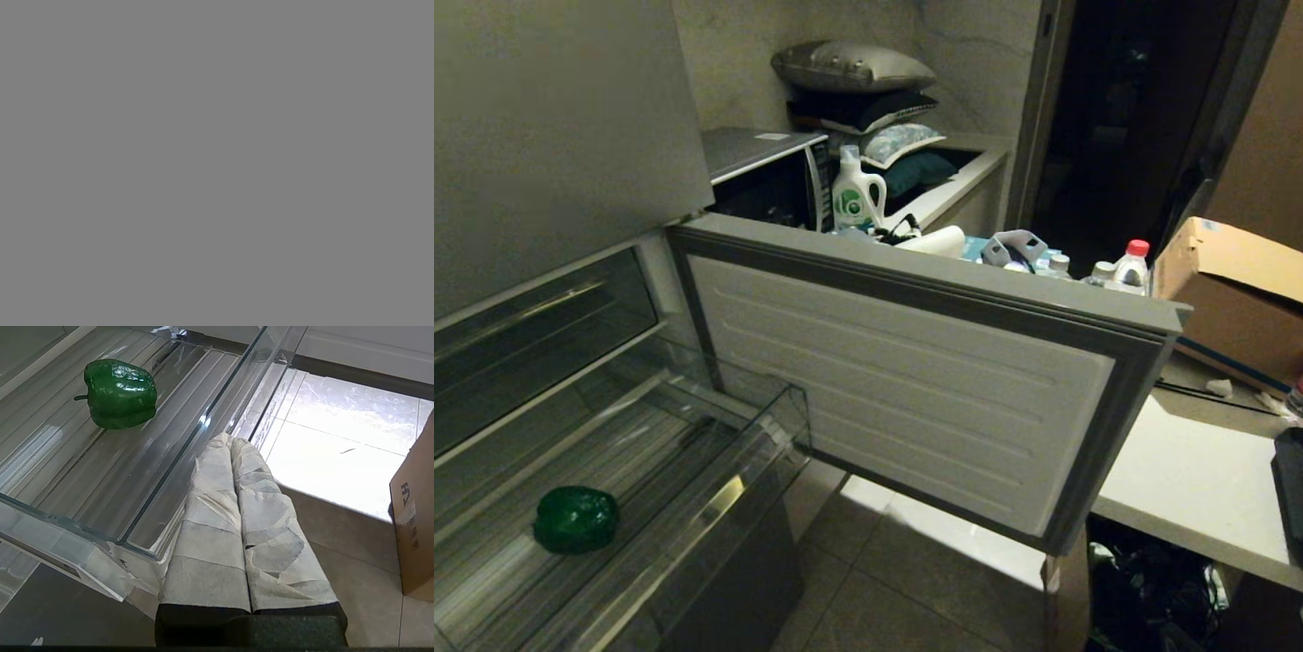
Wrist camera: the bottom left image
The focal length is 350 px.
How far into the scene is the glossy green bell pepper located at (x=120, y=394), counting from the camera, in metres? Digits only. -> 0.391
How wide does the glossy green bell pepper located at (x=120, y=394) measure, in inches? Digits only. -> 3.2
